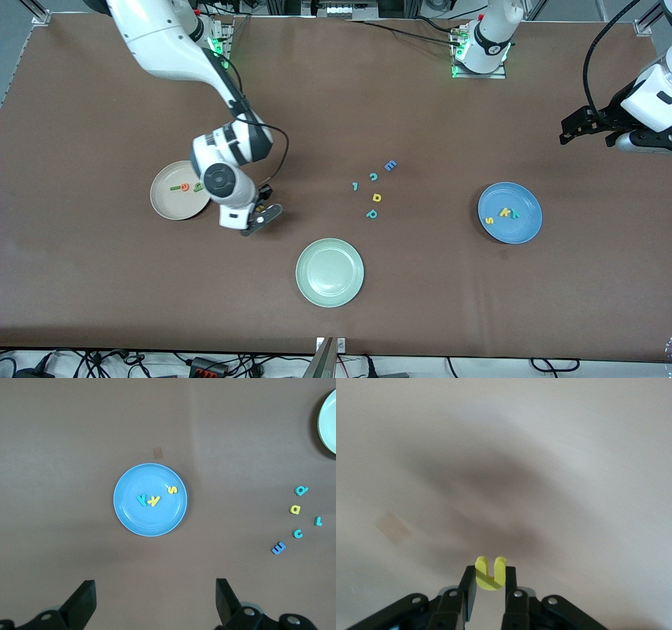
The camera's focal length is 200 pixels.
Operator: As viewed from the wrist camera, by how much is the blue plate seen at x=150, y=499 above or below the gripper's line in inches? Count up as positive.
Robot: +1.8
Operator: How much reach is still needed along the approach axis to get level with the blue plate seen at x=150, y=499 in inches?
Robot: 16.0
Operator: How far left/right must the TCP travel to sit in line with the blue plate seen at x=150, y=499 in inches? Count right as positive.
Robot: -1.7
